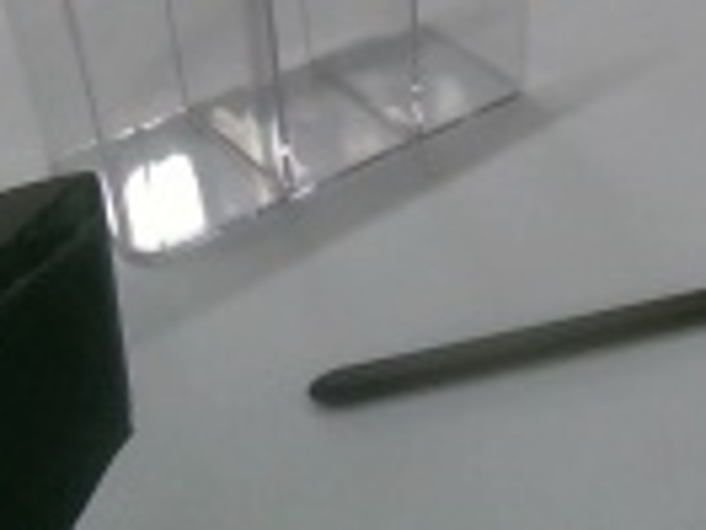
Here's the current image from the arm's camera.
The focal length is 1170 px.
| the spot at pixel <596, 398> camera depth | 25.0 cm |
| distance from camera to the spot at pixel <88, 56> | 25.8 cm |
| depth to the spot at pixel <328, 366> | 26.5 cm |
